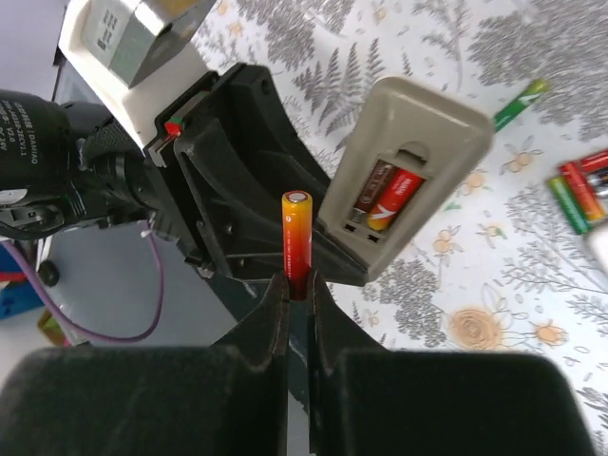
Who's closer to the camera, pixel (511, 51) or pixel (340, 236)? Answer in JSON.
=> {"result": "pixel (340, 236)"}
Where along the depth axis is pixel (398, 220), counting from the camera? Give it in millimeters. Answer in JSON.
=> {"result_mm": 172}
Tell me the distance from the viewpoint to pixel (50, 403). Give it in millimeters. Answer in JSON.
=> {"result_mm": 31}
